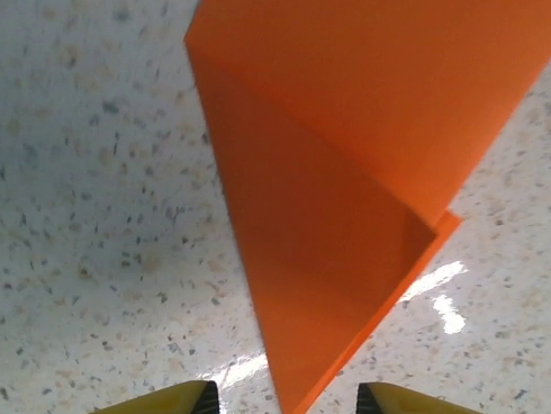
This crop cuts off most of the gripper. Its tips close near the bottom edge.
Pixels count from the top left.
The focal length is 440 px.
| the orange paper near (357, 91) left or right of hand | Right |
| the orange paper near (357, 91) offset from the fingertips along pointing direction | 72 mm |
